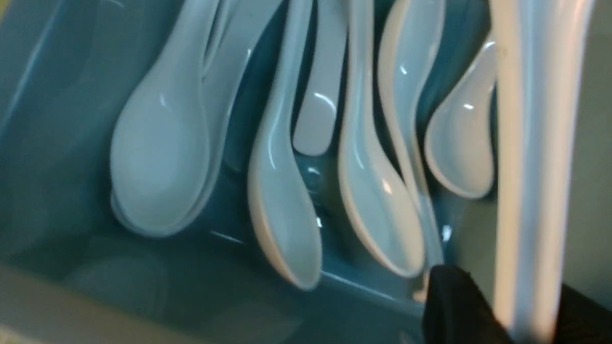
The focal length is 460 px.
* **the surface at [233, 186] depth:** 0.205 metres
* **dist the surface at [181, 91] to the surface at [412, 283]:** 0.133 metres
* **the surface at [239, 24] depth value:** 0.203 metres
